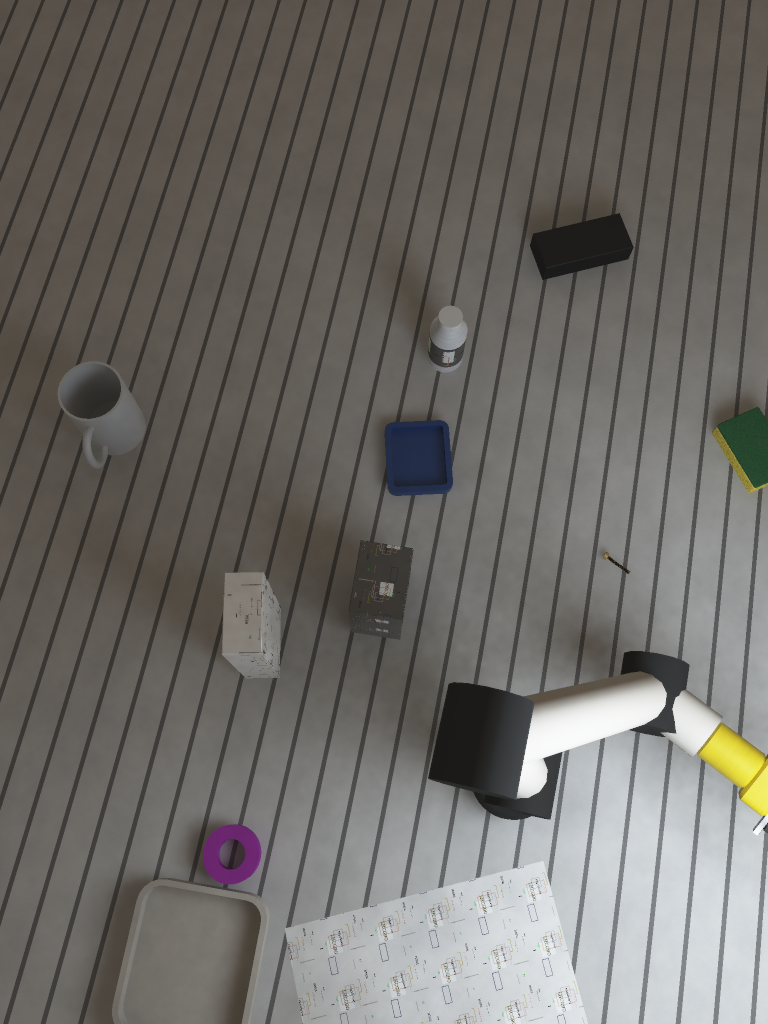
<question>What depth does the camera see the tray at (418, 458) at? I need it in centimeters.</question>
<answer>119.0 cm.</answer>
<question>camera to the spot at pixel (514, 441) distance pls
I need it in centimeters.</question>
<answer>120.1 cm.</answer>
<question>The bottle at (447, 339) or the box at (251, 625): which one is nearer the camera?</question>
<answer>The box.</answer>
<question>What is the true 3D distance from the bottle at (447, 339) to the spot at pixel (727, 718)? I need it in centimeters.</question>
<answer>56.5 cm.</answer>
<question>Where along the depth axis is the spot at pixel (98, 130), counting from the camera? I need it in centimeters.</question>
<answer>134.7 cm.</answer>
